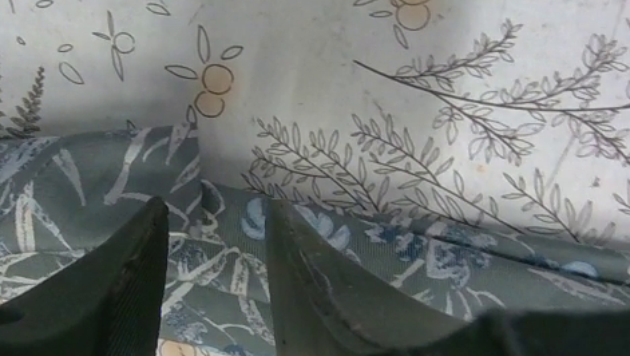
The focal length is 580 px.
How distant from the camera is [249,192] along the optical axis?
0.177 metres

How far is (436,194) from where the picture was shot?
6.86 inches

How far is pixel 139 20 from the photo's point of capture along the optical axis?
16.8 cm

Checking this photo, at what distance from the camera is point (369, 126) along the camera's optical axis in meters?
0.171

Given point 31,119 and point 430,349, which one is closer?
point 430,349

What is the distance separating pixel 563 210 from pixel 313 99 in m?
0.075

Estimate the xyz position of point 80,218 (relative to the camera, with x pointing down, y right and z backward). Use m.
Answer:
(0.012, -0.066, -0.156)

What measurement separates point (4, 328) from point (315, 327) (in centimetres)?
3.8

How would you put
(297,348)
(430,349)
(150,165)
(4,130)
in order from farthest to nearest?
(4,130) > (150,165) > (297,348) > (430,349)

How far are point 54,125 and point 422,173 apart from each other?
0.380 feet

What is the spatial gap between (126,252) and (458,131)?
10.4 centimetres

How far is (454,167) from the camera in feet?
0.565

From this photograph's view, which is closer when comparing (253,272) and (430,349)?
(430,349)

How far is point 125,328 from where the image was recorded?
0.080 m

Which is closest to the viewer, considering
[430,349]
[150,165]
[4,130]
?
[430,349]

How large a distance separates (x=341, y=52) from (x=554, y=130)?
0.061m

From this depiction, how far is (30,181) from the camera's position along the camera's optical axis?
15.6cm

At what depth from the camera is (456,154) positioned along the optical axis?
0.171 meters

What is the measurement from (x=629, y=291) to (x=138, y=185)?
0.439 ft

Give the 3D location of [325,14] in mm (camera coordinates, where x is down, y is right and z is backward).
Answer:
(-47, 3, -165)

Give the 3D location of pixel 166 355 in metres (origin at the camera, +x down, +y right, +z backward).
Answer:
(0.060, -0.050, -0.193)

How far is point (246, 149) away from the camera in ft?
0.574
